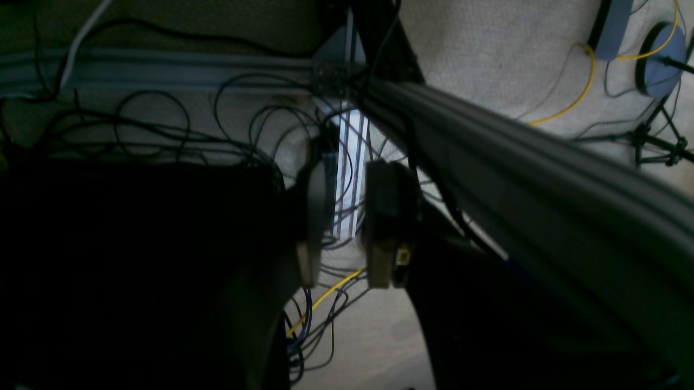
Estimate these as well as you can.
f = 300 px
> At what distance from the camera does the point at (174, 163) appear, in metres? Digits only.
0.581
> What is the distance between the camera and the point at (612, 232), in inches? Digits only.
5.2
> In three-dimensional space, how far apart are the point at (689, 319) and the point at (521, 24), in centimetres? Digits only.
70.8
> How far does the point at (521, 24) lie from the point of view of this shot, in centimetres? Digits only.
62.7
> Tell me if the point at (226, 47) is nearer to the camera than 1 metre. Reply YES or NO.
YES
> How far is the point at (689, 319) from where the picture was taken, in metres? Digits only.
0.107
